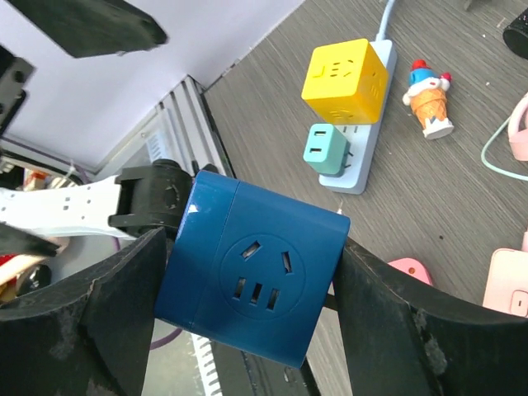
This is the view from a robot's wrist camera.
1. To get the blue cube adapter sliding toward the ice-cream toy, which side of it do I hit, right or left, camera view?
left
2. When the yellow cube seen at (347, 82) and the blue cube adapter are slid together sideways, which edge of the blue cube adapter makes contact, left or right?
right
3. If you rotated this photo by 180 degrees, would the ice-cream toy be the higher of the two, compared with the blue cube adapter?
no
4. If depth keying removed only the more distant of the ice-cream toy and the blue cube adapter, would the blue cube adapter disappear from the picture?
no
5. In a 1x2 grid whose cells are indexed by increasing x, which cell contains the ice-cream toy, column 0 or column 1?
column 1
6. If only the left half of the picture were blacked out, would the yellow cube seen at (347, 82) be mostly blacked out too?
no
